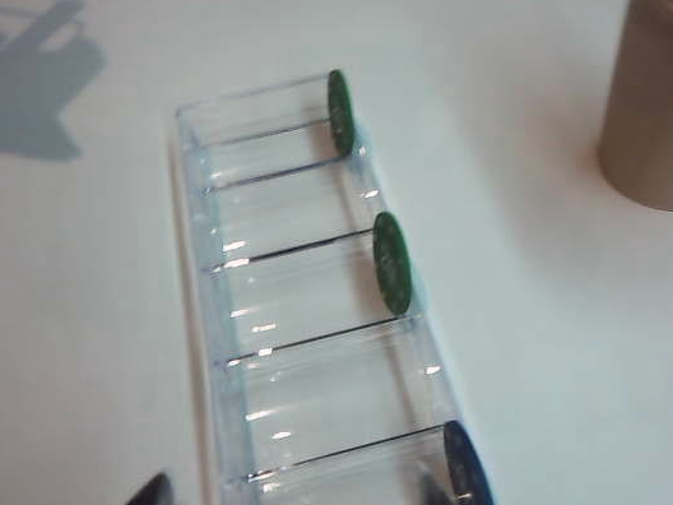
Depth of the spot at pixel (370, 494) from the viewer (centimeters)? The spot at pixel (370, 494) sits 19.1 cm from the camera.
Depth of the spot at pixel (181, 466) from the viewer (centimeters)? The spot at pixel (181, 466) sits 20.2 cm from the camera.
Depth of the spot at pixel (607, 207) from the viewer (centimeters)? The spot at pixel (607, 207) sits 24.1 cm from the camera.
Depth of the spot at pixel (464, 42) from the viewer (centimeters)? The spot at pixel (464, 42) sits 30.4 cm from the camera.
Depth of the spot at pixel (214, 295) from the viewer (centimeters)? The spot at pixel (214, 295) sits 23.6 cm from the camera.
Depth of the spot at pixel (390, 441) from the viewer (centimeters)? The spot at pixel (390, 441) sits 19.9 cm from the camera.
